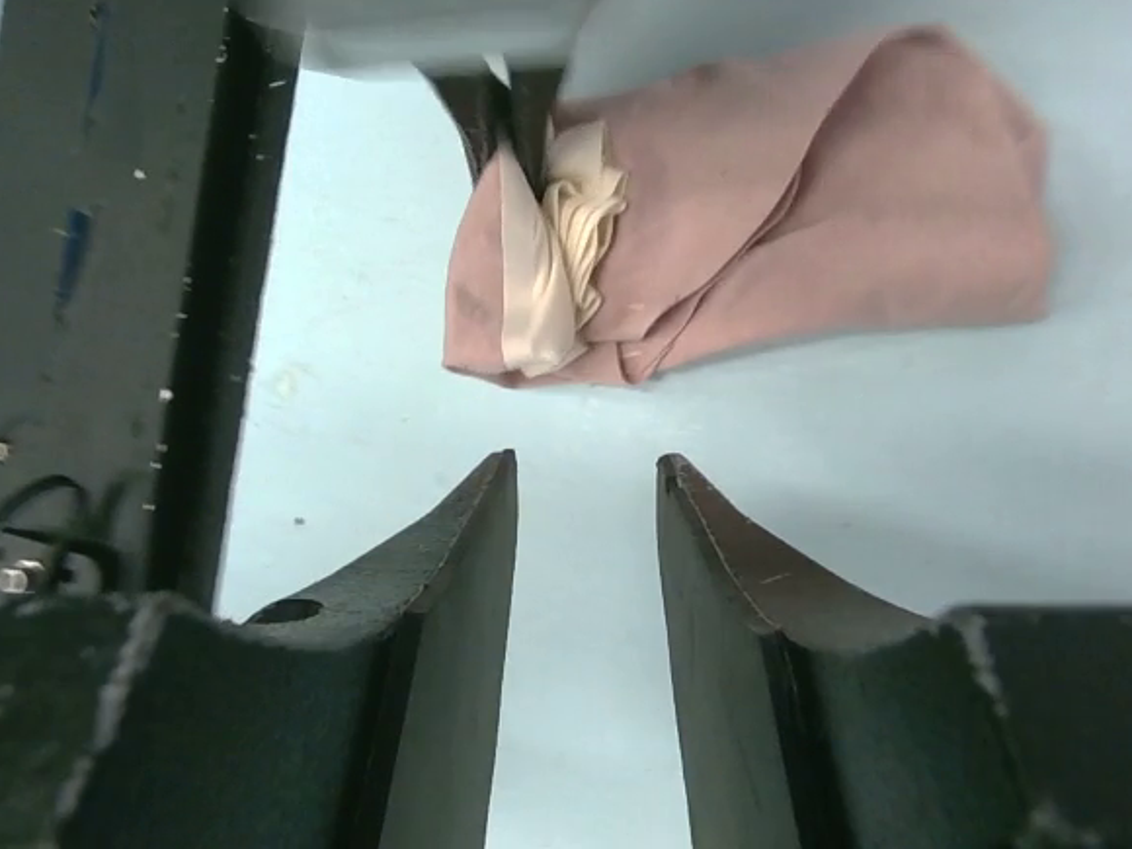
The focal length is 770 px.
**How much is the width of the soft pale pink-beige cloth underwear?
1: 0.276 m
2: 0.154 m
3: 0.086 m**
3

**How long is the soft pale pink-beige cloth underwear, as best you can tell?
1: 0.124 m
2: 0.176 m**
2

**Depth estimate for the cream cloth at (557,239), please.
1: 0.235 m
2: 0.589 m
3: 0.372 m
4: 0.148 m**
1

